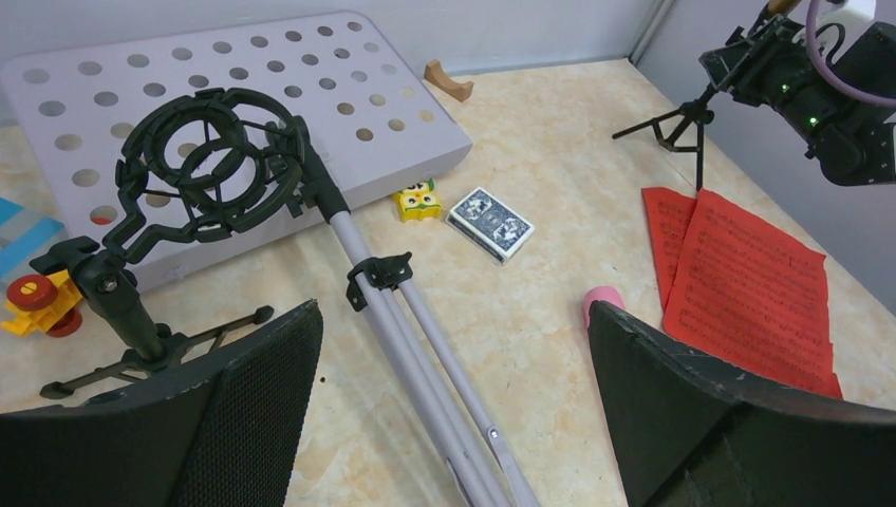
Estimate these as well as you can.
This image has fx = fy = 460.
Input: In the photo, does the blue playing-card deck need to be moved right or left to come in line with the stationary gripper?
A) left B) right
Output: A
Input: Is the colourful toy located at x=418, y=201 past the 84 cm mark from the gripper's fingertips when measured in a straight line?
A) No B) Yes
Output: A
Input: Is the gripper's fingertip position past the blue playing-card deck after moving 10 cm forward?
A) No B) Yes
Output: A
